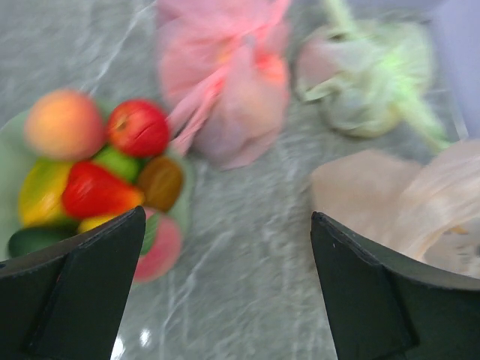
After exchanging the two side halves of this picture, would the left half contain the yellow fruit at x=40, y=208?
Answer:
no
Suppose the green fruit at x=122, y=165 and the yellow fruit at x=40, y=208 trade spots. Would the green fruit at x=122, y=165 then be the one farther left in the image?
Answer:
yes
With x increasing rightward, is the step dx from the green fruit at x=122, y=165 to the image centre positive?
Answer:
yes
